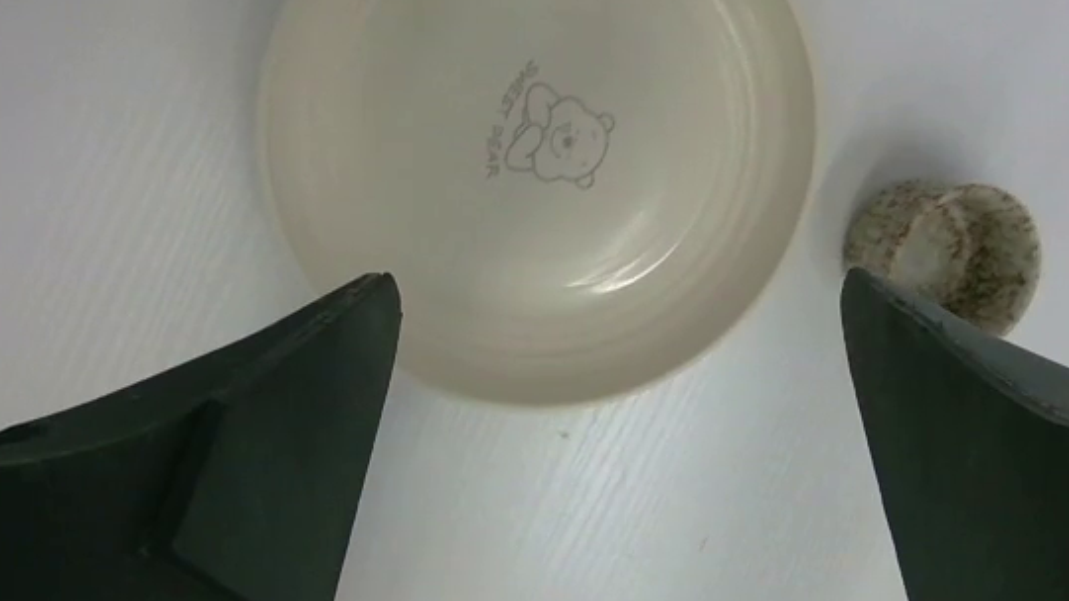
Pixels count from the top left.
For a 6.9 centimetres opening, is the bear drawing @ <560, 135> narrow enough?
yes
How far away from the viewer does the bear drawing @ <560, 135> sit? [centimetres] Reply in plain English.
The bear drawing @ <560, 135> lies at roughly 29.1 centimetres from the camera.
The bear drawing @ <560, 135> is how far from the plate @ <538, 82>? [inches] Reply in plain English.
Between the plate @ <538, 82> and the bear drawing @ <560, 135>, the distance is 0.8 inches.
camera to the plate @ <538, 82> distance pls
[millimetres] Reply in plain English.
From the viewpoint of this photo, the plate @ <538, 82> is 285 millimetres away.
